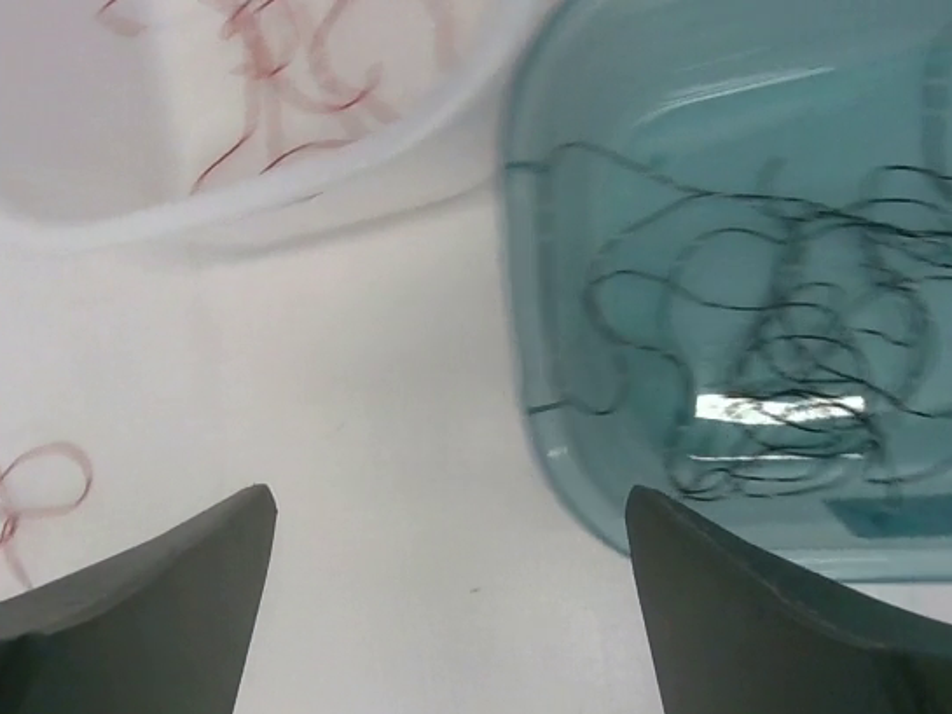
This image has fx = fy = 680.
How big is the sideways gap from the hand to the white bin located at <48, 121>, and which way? 20.5 centimetres left.
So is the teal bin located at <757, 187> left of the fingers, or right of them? Right.
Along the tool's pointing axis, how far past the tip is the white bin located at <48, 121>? Approximately 25.5 centimetres.
